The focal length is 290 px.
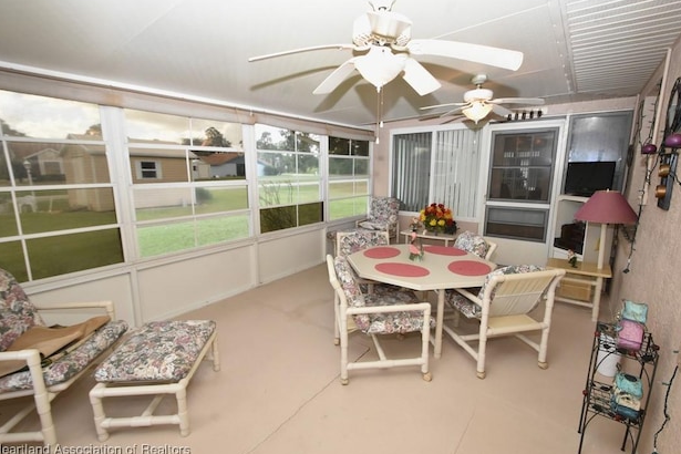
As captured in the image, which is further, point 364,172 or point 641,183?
point 364,172

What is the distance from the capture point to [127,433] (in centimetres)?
171

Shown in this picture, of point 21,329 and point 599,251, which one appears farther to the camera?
point 599,251

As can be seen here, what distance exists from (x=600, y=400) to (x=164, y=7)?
299 cm

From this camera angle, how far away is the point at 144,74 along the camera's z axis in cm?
239

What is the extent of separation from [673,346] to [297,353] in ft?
7.35

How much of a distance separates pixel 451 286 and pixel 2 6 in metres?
2.90

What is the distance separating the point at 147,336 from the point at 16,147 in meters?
1.77

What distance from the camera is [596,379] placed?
2118 millimetres

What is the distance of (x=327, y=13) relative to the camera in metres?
1.57

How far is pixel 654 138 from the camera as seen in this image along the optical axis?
7.10ft

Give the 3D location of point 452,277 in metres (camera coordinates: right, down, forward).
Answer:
(0.86, 0.39, 2.25)

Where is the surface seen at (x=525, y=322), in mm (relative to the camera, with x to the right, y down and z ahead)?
(1392, 720, 2195)

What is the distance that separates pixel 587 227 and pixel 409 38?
3182 mm

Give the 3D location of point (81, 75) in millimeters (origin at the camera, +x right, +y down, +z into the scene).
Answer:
(-2092, -1222, 2390)

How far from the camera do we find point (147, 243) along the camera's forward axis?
2908 mm

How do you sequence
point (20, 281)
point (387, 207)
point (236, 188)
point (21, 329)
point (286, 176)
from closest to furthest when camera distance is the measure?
point (21, 329) → point (20, 281) → point (236, 188) → point (286, 176) → point (387, 207)

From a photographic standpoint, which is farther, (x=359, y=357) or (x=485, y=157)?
(x=485, y=157)

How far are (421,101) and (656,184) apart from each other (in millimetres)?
2287

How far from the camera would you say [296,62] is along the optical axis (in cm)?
220

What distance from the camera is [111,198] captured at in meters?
2.67

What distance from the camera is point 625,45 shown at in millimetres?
1976

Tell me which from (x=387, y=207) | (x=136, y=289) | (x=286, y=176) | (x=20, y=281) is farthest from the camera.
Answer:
(x=387, y=207)
